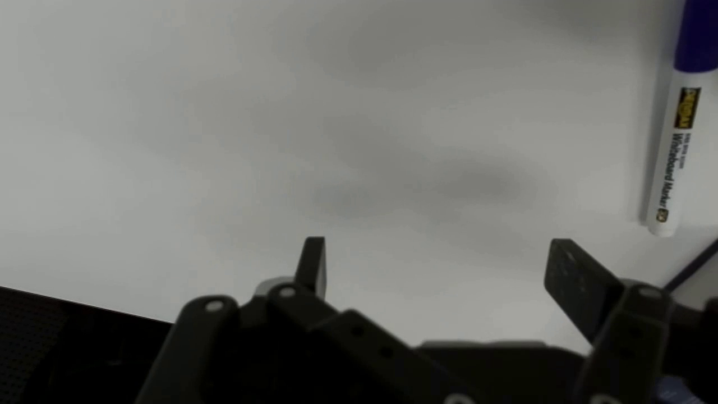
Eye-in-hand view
Input: From the camera, how far is point (0, 57)?
Options: 8.6 inches | 44.6 inches | 25.7 inches | 14.8 inches
Output: 8.6 inches
Input: So how far away from us is point (511, 80) in this picture?
Options: 26.9 inches | 4.0 inches | 7.5 inches | 14.2 inches
Output: 7.5 inches
Input: How much distance separates the camera from point (657, 179)?
Options: 11.4 inches | 8.0 inches
Output: 8.0 inches
Input: How far is point (0, 57) to point (137, 160)?
Options: 3.2 inches | 1.6 inches
Output: 3.2 inches
Input: Along the viewing direction, how far away is point (155, 206)?
Options: 23.4 inches | 50.4 inches | 10.8 inches | 5.0 inches
Output: 10.8 inches
Input: What's the camera-distance offset of point (28, 258) beyond point (375, 171)?
Options: 2.1 inches | 6.9 inches | 1.2 inches | 3.8 inches
Output: 3.8 inches
